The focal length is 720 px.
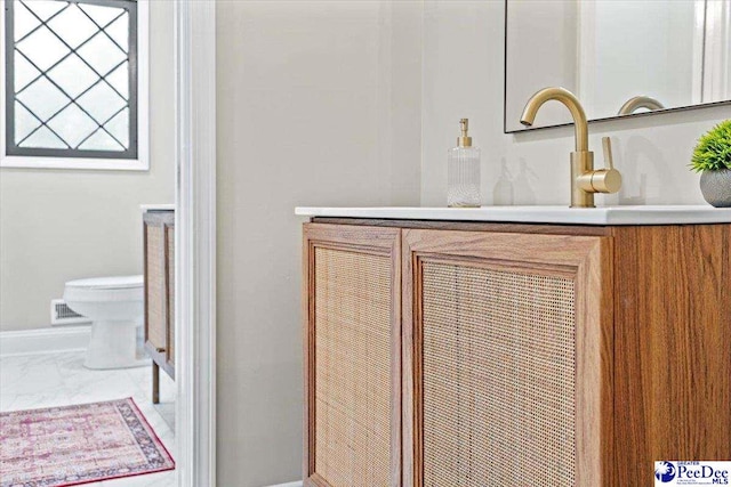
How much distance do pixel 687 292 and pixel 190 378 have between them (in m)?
1.42

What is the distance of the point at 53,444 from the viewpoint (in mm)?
2691

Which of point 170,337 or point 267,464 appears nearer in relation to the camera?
point 267,464

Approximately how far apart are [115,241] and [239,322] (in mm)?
2483

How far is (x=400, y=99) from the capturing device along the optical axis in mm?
2334

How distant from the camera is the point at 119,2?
4289 millimetres

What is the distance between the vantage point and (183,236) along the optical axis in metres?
2.04

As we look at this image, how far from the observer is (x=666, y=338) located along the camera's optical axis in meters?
1.01

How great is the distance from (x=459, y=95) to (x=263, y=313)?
0.88 metres

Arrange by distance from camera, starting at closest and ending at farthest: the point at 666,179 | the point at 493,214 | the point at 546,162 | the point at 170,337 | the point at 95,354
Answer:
the point at 493,214
the point at 666,179
the point at 546,162
the point at 170,337
the point at 95,354

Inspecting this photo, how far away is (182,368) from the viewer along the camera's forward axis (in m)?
2.06

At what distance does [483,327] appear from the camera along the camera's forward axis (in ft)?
3.95

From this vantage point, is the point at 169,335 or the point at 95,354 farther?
the point at 95,354

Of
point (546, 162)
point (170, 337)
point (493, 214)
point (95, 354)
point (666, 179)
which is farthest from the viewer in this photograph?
point (95, 354)

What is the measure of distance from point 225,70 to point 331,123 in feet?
1.19

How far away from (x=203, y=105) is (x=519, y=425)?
51.6 inches

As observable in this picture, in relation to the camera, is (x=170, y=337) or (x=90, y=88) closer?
(x=170, y=337)

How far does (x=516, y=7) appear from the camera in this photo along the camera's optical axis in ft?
6.45

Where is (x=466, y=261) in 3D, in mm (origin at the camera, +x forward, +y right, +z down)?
(1244, 175, 32)

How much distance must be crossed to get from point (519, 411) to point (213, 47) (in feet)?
4.53

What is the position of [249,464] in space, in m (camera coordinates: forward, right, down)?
(2.12, -0.34, 0.65)

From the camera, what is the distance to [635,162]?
5.24 ft

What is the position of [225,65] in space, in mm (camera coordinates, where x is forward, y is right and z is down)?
(2051, -399, -508)
